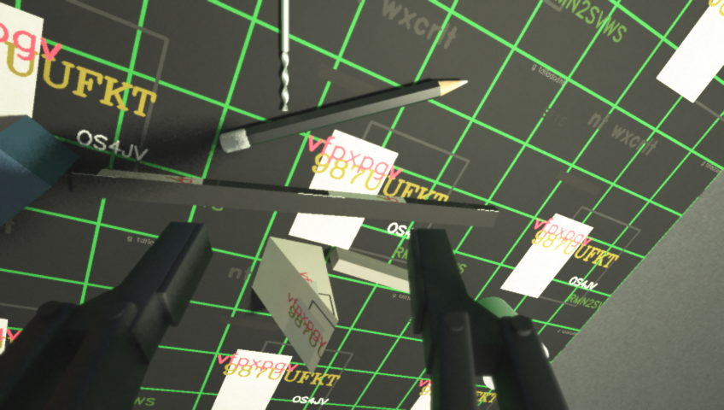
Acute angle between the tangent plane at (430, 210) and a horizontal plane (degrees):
0
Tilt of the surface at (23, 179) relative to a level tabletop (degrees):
0
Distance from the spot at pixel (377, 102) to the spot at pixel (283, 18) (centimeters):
6.1
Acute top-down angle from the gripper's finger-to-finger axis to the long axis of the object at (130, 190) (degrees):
12
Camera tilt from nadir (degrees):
33
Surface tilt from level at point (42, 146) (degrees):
90
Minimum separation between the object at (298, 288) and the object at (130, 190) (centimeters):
2.3
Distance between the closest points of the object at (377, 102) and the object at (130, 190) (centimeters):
2.0
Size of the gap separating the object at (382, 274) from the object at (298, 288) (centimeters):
0.8
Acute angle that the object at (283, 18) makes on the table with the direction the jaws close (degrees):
85
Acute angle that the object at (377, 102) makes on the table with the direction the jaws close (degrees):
11
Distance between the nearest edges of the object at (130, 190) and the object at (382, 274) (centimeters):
2.7
